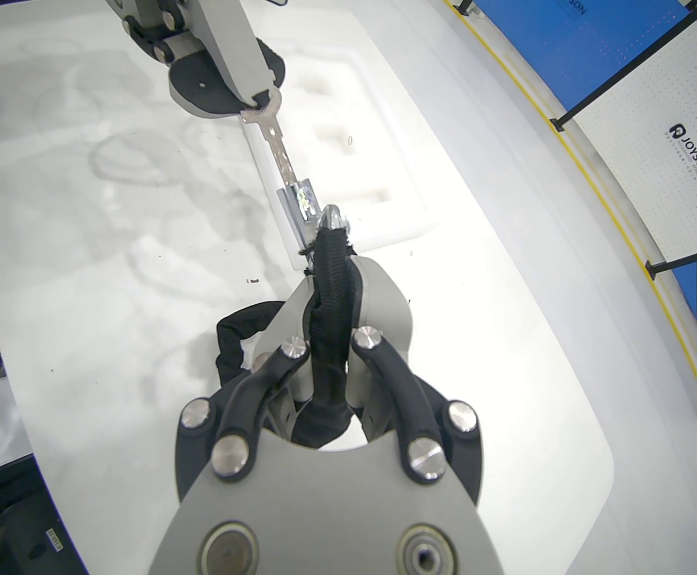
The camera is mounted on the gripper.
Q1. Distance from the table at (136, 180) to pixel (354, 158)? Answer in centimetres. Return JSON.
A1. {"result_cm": 24.1}

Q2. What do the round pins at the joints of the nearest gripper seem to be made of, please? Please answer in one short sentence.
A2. They seem to be made of shiny metal.

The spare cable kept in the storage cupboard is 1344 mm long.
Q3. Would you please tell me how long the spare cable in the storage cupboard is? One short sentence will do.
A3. The spare cable is 1344 mm long.

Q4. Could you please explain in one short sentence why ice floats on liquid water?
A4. Ice floats because it is less dense than liquid water.

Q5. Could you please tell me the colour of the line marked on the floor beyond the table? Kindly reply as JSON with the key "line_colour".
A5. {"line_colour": "yellow"}

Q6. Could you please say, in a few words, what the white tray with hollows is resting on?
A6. On the white table

